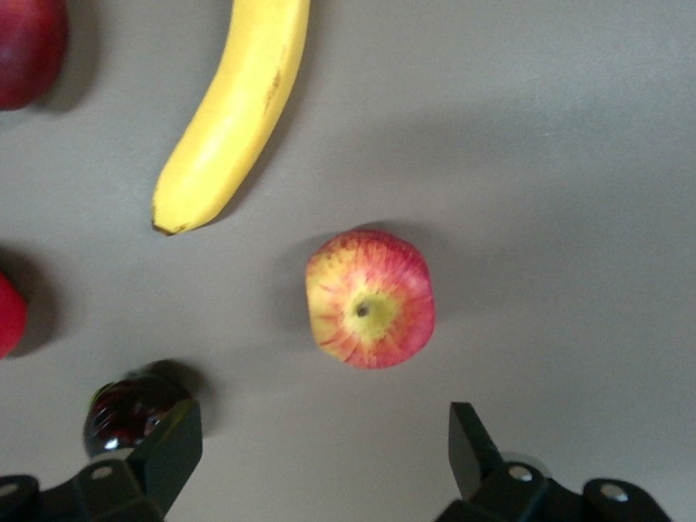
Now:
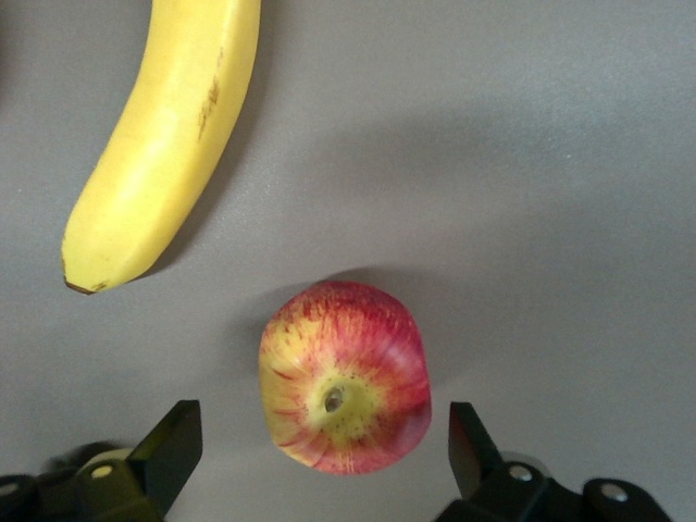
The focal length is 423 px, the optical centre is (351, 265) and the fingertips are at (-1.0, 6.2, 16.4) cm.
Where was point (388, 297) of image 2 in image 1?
[403, 239]
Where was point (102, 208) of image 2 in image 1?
[188, 166]
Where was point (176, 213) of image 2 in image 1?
[241, 172]
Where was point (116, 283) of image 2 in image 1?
[193, 226]
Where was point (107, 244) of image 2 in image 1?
[190, 194]
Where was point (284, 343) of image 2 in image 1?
[327, 266]
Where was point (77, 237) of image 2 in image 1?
[167, 189]
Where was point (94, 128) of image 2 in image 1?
[172, 106]
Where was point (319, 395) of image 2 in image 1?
[353, 305]
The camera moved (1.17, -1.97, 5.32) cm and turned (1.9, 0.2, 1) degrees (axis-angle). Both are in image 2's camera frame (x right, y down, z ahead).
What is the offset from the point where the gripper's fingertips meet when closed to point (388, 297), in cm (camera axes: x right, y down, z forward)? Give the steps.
In image 1: (403, 239)
Lens distortion: small
With the camera's turn undone = (403, 239) rotated by (-1.9, -0.2, -1) degrees = (401, 252)
Disparity in y = 252 − 297 = -45 px
Pixels from centre = 252 − 265 = -13 px
Depth = (focal length × move down − pixels from centre × move ahead) ÷ disparity = (423 × (-1.97) − (-13) × 5.32) ÷ (-45) = (-833.31 − (-69.16)) ÷ (-45) = -764.15 ÷ (-45) = 17.0 cm
Right of the camera = (x − centre x) × depth ÷ focal length = (388 − 351) × 17.0 ÷ 423 = 1.5 cm
Down from the camera = (y − centre y) × depth ÷ focal length = (297 − 265) × 17.0 ÷ 423 = 1.3 cm
Offset = (right, down, depth) − fingertips = (1.5, 1.3, 17.0) − (-1.0, 6.2, 16.4) = (2.5, -4.9, 0.6) cm
Between the fingers? no
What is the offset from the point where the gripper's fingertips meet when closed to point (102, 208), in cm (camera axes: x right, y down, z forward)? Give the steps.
In image 1: (188, 166)
Lens distortion: small
With the camera's turn undone = (188, 166) rotated by (-1.9, -0.2, -1) degrees = (186, 183)
Disparity in x = 186 − 102 = 84 px
Pixels from centre = 186 − 351 = -165 px
Depth = (focal length × move right − pixels from centre × move ahead) ÷ disparity = (423 × 1.17 − (-165) × 5.32) ÷ 84 = (494.91 − (-877.8)) ÷ 84 = 1372.71 ÷ 84 = 16.3 cm
Right of the camera = (x − centre x) × depth ÷ focal length = (102 − 351) × 16.3 ÷ 423 = -9.6 cm
Down from the camera = (y − centre y) × depth ÷ focal length = (208 − 265) × 16.3 ÷ 423 = -2.2 cm
Offset = (right, down, depth) − fingertips = (-9.6, -2.2, 16.3) − (-1.0, 6.2, 16.4) = (-8.6, -8.4, -0.1) cm
Between the fingers? no
